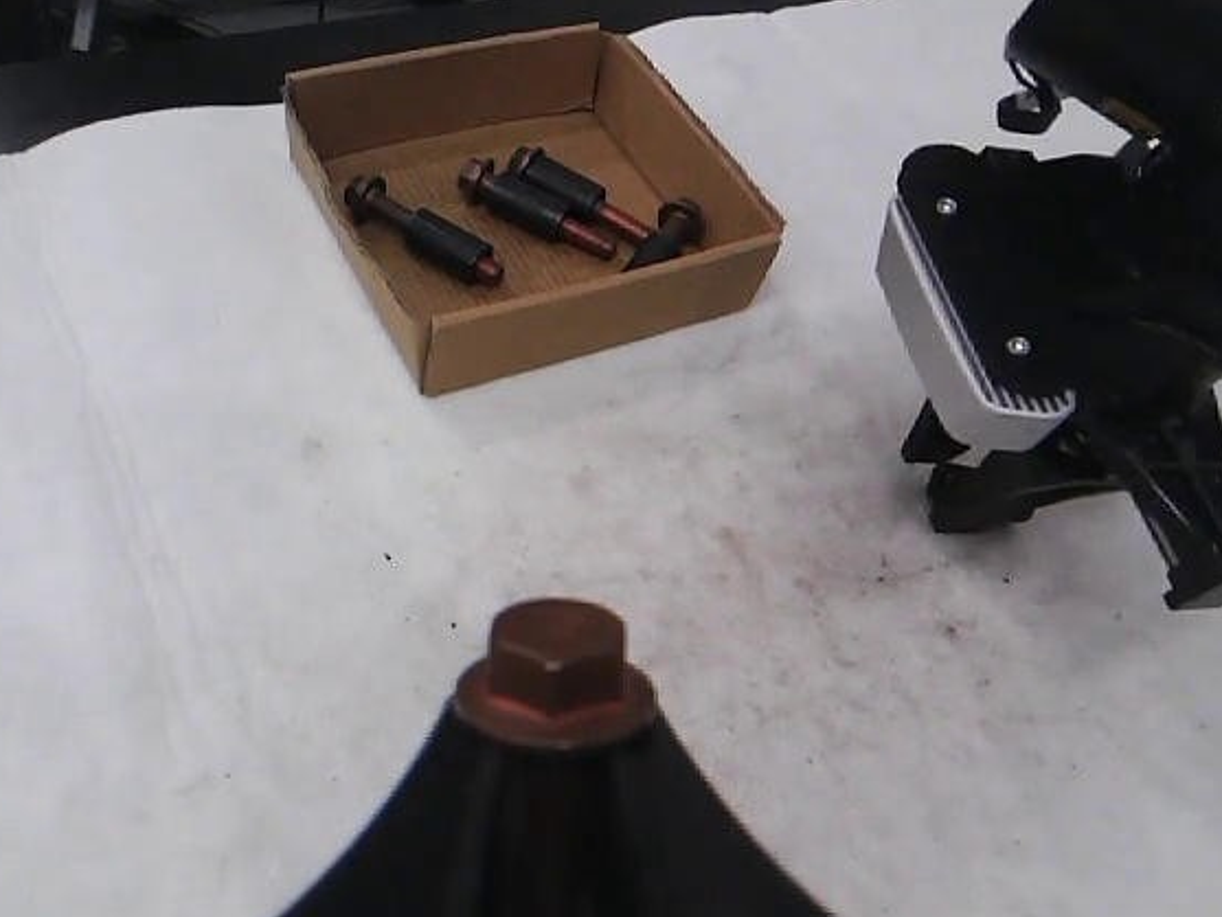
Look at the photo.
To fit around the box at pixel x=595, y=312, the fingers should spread 17 cm.
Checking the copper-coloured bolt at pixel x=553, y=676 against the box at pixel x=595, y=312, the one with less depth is the copper-coloured bolt.
